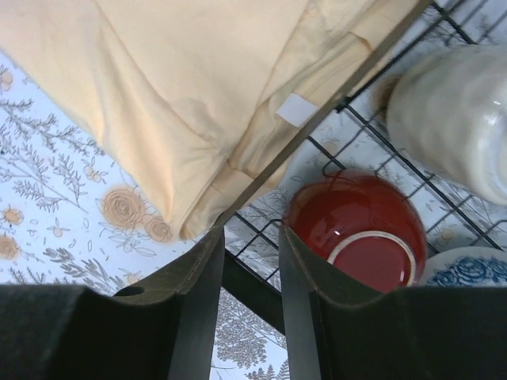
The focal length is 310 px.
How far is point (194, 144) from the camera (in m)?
0.255
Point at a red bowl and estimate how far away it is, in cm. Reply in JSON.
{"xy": [352, 218], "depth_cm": 21.4}
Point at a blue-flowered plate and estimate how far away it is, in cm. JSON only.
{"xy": [467, 265], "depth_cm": 24.8}
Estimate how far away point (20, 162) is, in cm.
29.6
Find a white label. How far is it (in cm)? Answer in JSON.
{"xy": [296, 110], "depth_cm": 25.3}
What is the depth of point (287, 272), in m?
0.107
